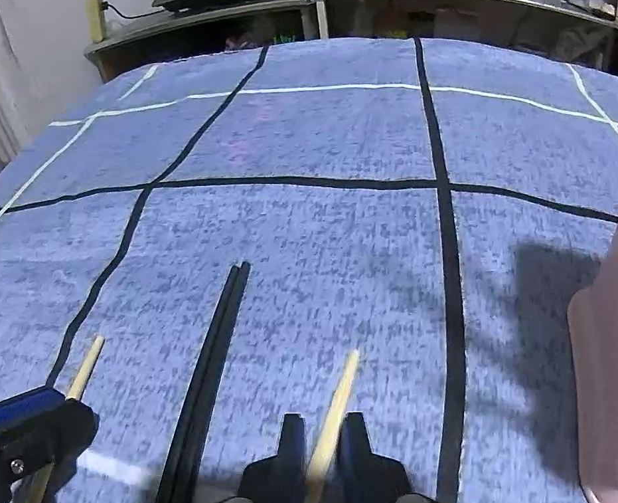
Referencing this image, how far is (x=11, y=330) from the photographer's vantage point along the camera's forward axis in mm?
170

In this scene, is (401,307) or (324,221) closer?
(401,307)

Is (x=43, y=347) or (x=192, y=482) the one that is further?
(x=43, y=347)

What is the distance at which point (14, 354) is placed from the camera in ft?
0.520

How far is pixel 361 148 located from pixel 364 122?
0.123ft

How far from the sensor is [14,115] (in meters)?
0.910

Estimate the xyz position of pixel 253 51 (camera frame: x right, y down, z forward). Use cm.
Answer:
(-6.3, -23.3, 42.9)

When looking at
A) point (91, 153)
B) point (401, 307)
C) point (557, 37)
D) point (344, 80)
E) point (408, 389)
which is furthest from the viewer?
point (557, 37)

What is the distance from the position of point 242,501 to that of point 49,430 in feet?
0.255

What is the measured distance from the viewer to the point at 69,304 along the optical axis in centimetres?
17.6

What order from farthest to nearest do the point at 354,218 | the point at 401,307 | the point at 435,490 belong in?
1. the point at 354,218
2. the point at 401,307
3. the point at 435,490

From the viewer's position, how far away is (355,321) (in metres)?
0.147

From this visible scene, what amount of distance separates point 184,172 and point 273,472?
201mm

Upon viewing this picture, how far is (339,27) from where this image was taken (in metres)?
1.219

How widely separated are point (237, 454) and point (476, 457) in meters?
0.075

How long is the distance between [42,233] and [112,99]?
25.3cm

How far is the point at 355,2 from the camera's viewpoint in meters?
1.162

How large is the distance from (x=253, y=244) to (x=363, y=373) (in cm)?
8.3

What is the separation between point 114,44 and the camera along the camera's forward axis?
1.060 metres

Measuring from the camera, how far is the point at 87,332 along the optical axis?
16.2 cm

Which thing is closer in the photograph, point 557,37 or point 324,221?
point 324,221

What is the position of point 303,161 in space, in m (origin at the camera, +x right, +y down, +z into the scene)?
(-0.004, -0.052, 0.231)

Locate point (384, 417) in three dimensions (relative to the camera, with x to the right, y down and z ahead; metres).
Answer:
(0.024, 0.051, 0.119)
